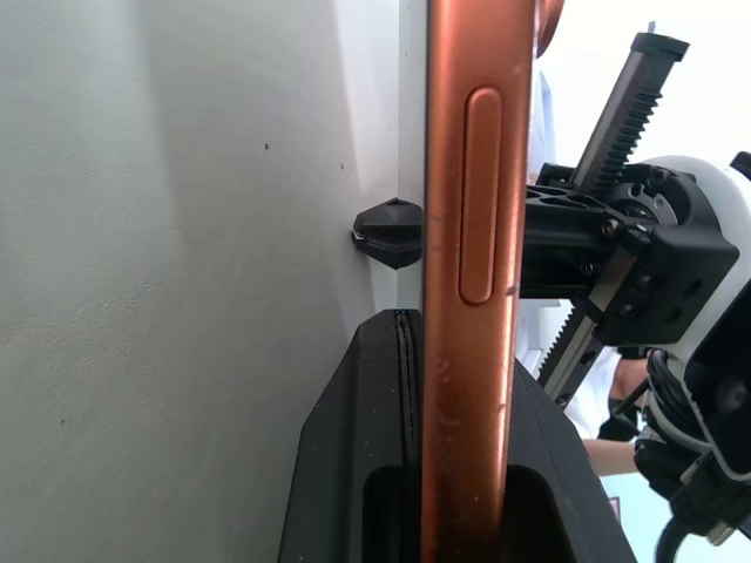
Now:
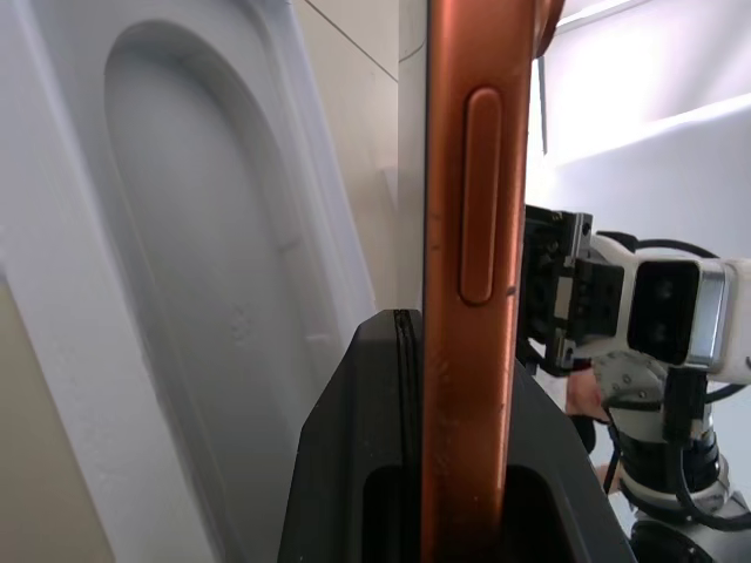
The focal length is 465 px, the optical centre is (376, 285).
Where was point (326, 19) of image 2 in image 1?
out of view
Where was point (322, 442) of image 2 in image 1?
on the gripper
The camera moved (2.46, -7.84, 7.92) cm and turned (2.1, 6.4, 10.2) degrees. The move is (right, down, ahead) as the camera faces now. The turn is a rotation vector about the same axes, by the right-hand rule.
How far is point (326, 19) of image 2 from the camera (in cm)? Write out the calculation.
In image 1: out of view, so can't triangulate
Depth ≈ 26.5 cm
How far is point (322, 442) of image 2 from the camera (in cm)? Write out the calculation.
In image 1: it moves with the camera, so can't triangulate
Depth ≈ 6.2 cm
